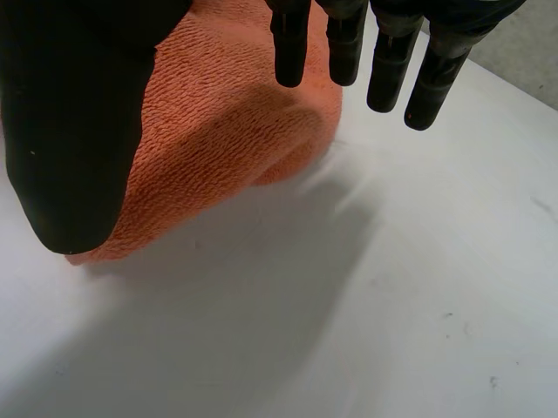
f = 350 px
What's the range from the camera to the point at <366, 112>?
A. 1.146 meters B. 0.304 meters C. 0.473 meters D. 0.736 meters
B
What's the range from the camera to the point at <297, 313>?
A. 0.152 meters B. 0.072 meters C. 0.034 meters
A
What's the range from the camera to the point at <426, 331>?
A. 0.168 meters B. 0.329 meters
A
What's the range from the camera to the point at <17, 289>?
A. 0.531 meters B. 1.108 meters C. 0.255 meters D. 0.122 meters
D
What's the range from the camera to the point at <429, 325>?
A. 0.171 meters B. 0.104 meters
A
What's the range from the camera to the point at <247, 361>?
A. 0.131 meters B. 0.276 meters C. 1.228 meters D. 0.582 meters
A
